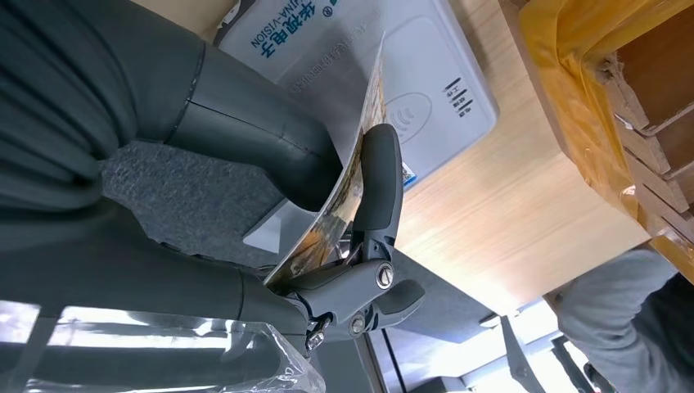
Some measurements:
- What's the depth of point 263,263 in this frame?
(A) 301.3 cm (B) 82.5 cm (C) 157.7 cm
- (C) 157.7 cm
- What is the depth value of the white card reader @ 359,77?
(A) 14.3 cm (B) 8.0 cm
- (A) 14.3 cm
- So how far away from us is point 322,97 in this picture?
(A) 25.0 cm (B) 14.4 cm
- (B) 14.4 cm
